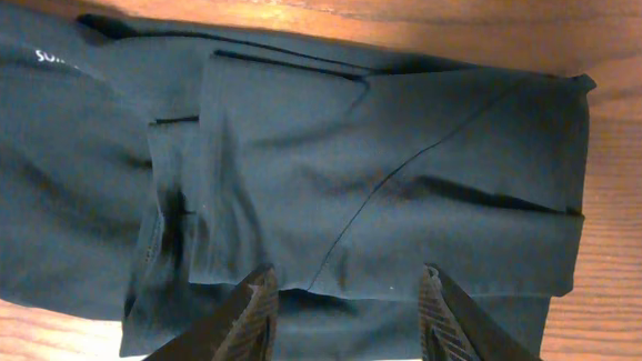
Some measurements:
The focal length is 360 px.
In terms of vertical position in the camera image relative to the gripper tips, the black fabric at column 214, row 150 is further up.
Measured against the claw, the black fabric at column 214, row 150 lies left.
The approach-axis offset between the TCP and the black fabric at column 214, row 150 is 10.6 cm.
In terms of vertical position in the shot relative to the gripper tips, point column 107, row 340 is further down.
